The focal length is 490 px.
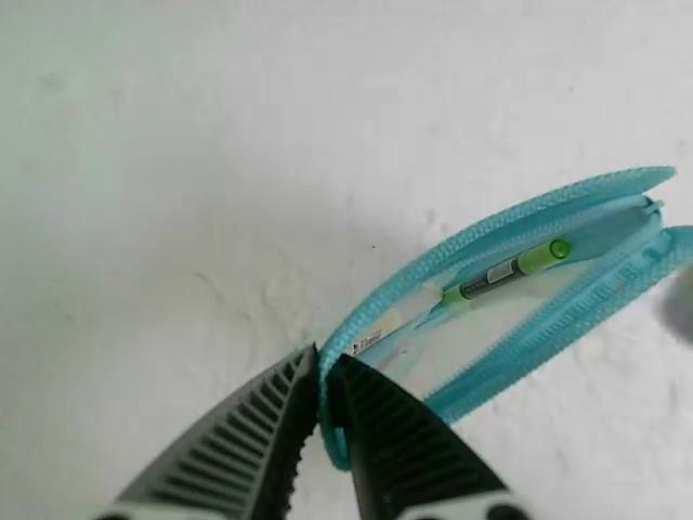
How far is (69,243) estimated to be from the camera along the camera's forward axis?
0.341m

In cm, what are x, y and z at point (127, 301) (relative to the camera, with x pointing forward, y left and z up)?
(32.8, 14.6, -2.6)

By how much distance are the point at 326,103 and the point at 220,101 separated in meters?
0.078

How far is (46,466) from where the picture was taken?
0.306 metres

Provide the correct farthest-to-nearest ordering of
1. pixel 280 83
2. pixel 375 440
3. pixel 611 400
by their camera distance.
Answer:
pixel 280 83 → pixel 611 400 → pixel 375 440

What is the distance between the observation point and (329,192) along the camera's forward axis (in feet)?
1.105

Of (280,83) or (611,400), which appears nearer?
(611,400)

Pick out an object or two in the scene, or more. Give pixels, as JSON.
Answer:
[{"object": "pen", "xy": [504, 272]}, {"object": "pouch", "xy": [509, 314]}]

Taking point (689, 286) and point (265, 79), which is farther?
point (265, 79)

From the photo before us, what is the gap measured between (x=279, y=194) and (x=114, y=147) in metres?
0.128

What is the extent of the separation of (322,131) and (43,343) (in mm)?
236

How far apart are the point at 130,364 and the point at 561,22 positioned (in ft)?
1.253

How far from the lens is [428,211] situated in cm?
32.9

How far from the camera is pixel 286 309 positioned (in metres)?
0.319

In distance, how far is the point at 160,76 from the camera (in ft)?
1.204

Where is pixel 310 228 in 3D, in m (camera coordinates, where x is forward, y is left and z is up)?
(0.331, 0.024, 0.023)

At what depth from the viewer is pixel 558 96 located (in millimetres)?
342

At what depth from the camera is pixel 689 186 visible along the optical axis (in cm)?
32.1
